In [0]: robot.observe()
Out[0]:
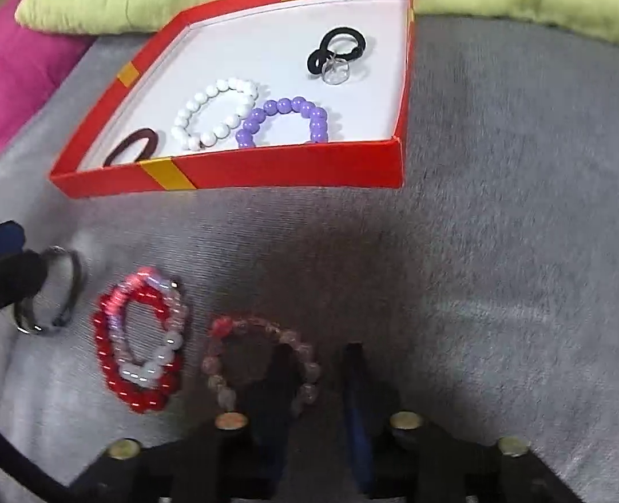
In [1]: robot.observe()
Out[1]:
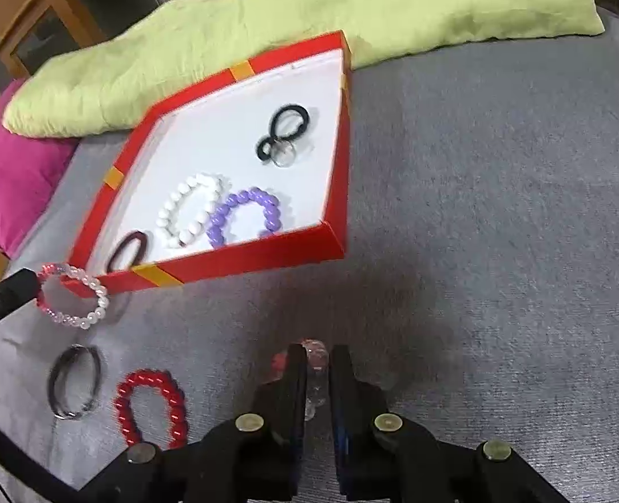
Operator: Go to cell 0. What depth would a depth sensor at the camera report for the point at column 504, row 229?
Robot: about 14.0 centimetres
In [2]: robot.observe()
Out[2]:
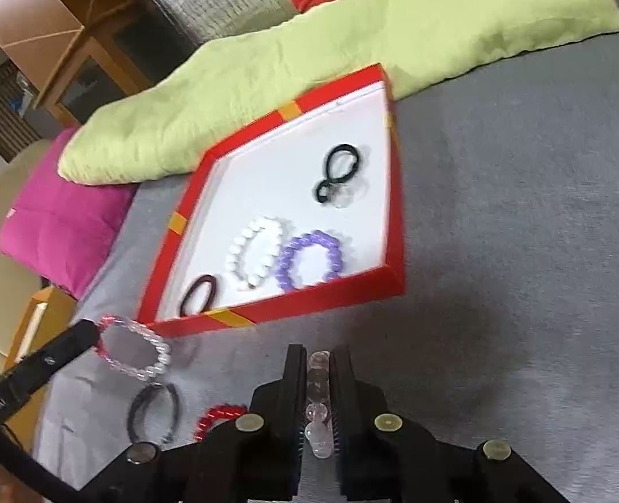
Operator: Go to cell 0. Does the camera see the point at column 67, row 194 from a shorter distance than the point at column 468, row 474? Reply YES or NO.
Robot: NO
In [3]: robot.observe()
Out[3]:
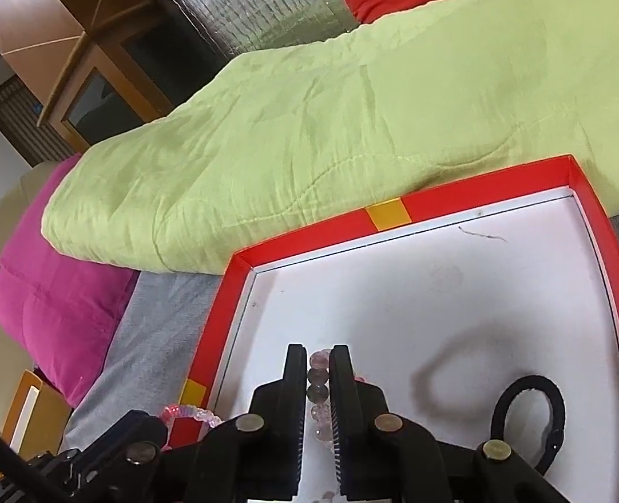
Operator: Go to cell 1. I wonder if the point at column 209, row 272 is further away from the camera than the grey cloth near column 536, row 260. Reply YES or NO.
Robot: YES
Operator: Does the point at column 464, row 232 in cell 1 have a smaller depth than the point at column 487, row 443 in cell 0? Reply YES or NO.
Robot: NO
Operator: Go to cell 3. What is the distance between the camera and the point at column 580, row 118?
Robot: about 15.4 centimetres
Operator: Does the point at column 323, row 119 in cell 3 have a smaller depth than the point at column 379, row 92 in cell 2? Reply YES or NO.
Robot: YES
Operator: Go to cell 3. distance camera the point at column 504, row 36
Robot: about 19.0 centimetres
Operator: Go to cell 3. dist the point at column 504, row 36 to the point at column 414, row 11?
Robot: about 24.7 centimetres
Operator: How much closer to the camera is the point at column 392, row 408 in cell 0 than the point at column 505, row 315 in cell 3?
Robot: 7.0 centimetres
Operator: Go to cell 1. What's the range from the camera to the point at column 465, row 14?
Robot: about 26.4 centimetres
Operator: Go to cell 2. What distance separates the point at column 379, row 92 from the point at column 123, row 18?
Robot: about 94.6 centimetres
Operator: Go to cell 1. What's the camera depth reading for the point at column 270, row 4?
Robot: about 34.4 centimetres
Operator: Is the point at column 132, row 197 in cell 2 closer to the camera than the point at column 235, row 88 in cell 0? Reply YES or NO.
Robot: NO
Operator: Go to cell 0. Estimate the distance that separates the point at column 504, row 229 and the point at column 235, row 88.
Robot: about 19.9 centimetres
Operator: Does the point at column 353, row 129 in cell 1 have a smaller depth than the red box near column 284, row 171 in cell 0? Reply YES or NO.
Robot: NO
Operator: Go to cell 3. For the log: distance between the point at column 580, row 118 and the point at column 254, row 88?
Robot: about 36.5 centimetres
